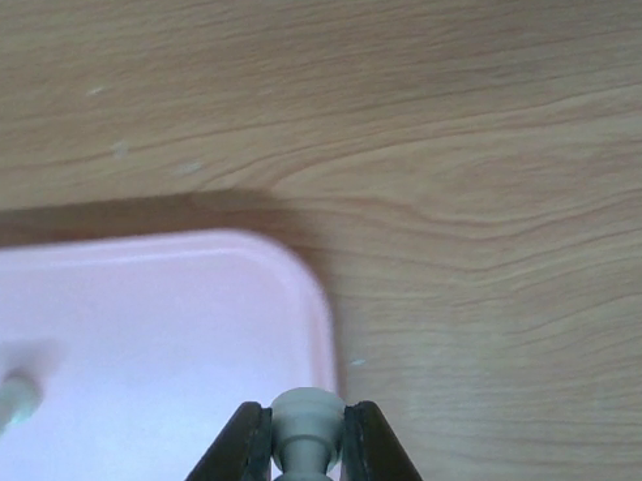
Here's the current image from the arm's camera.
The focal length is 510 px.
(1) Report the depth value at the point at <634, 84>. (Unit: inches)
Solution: 6.4 inches.
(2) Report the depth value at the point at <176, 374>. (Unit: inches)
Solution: 7.1 inches.
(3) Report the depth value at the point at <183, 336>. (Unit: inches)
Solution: 7.0 inches.
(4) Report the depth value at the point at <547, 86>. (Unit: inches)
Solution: 6.4 inches.
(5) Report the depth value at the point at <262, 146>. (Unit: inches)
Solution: 6.5 inches.
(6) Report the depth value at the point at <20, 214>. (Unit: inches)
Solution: 6.7 inches.
